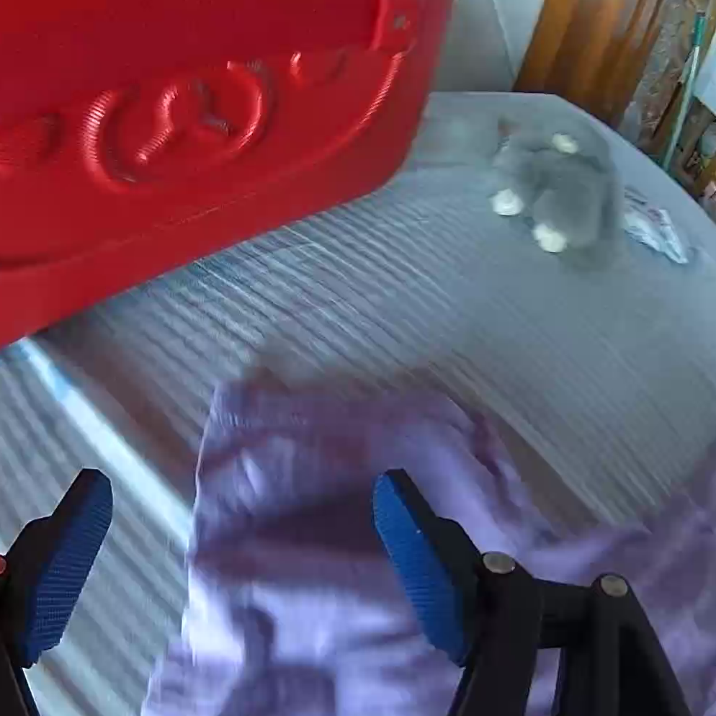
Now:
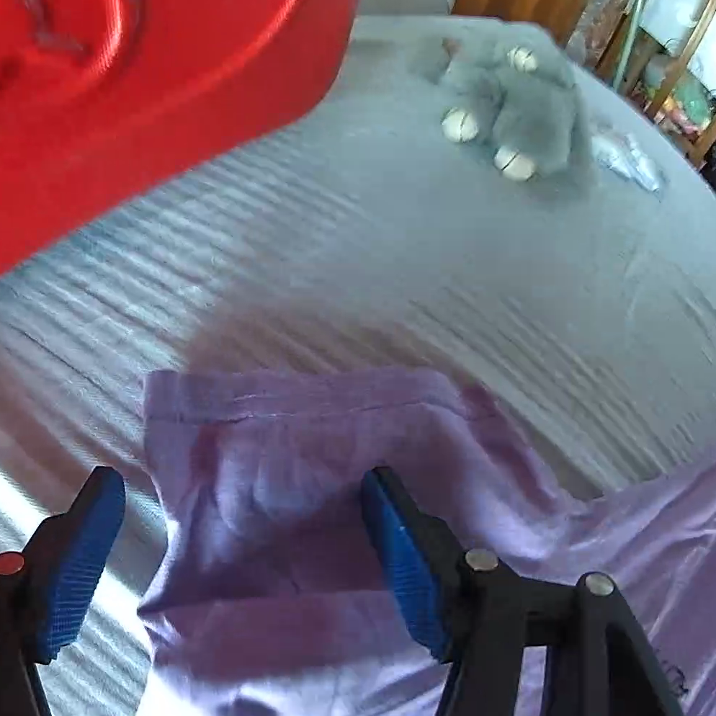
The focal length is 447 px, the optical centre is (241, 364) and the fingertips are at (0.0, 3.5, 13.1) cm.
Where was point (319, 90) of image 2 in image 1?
[391, 169]
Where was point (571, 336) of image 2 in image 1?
[583, 387]
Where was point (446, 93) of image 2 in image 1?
[497, 172]
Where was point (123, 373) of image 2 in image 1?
[225, 374]
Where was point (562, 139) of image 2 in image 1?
[592, 218]
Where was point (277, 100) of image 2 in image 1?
[360, 175]
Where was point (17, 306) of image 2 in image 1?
[142, 313]
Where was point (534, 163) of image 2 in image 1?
[565, 238]
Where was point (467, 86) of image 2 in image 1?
[514, 167]
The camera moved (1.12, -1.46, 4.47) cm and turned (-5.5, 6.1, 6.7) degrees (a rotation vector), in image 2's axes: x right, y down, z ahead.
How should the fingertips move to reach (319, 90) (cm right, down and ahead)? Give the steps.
Same point in image 1: (391, 169)
Lens distortion: too large to triangulate
Depth by eye ≈ 16.4 cm
Right of the camera ≈ 3.4 cm
Down from the camera ≈ -11.8 cm
From the fingertips = (right, down, depth) − fingertips = (3.4, -11.8, 16.4) − (0.0, 3.5, 13.1) = (3.4, -15.3, 3.3) cm
Would closing now pinch that exact spot? no
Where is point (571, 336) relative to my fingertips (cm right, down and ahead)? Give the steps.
Same point in image 1: (583, 387)
Lens distortion: too large to triangulate
Depth by eye ≈ 16.5 cm
Right of the camera ≈ 15.3 cm
Down from the camera ≈ -1.3 cm
From the fingertips = (right, down, depth) − fingertips = (15.3, -1.3, 16.5) − (0.0, 3.5, 13.1) = (15.3, -4.8, 3.4) cm
Would closing now pinch that exact spot? no
